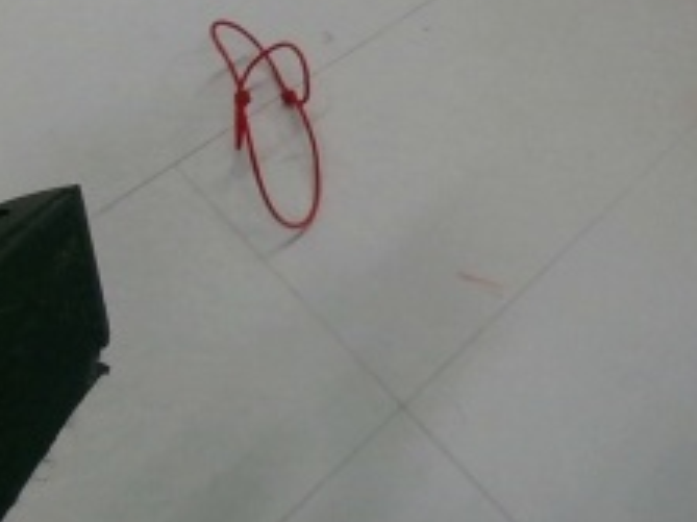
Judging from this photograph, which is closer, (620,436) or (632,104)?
(620,436)

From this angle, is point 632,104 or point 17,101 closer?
point 17,101

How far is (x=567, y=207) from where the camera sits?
7.89 inches

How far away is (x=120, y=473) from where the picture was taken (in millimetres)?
157

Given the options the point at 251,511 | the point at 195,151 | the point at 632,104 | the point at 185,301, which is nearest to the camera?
the point at 251,511

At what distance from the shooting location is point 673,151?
21.4 cm

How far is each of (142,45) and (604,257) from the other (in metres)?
0.154

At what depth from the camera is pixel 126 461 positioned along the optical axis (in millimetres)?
158

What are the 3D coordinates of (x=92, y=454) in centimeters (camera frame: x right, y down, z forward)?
(-5.9, 4.5, 15.9)

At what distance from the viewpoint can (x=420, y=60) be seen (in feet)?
0.724

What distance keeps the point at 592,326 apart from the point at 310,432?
8.2cm

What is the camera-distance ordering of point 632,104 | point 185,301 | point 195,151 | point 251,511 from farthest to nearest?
1. point 632,104
2. point 195,151
3. point 185,301
4. point 251,511

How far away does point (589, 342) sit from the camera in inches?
7.16

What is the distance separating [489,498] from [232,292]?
0.083m

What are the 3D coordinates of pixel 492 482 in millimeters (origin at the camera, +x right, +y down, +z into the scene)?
(35, 54, 163)

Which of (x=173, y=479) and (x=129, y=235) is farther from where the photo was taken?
(x=129, y=235)

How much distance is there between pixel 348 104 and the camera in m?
0.210

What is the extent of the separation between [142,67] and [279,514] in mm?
137

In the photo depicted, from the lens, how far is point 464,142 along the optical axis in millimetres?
208

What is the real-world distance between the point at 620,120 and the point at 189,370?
0.509 feet

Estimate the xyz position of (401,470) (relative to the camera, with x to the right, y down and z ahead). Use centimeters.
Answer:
(1.3, 5.1, 16.3)

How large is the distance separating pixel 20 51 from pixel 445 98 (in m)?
0.128

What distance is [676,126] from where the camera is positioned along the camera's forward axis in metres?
0.219
